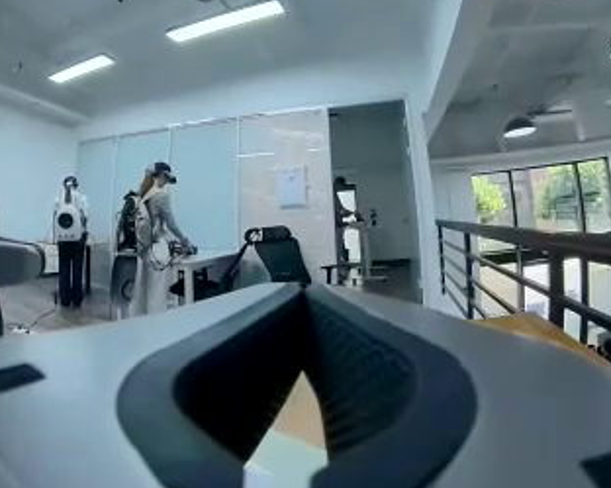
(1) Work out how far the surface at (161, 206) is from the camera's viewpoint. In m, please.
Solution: It's roughly 2.432 m from the lens.
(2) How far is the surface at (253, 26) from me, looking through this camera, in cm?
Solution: 293.4 cm or so.
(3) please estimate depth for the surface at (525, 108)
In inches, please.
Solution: That's 174.3 in.
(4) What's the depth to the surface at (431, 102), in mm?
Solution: Roughly 2418 mm from the viewpoint.
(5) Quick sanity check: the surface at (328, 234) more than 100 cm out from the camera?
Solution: Yes.
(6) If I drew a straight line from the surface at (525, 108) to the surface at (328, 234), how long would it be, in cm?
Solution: 479.4 cm
